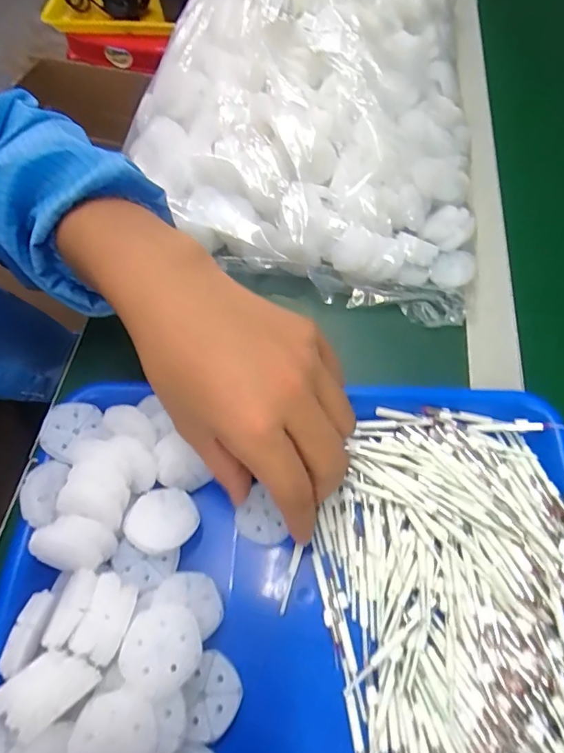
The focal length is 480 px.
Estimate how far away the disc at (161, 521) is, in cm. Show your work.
Endpoints: (123, 521), (199, 521)
True size: about 4.5 cm
Apparent size = 199 - 123 = 76 px
Depth = focal length * true size / apparent size = 480 * 4.5 / 76 = 28.4 cm
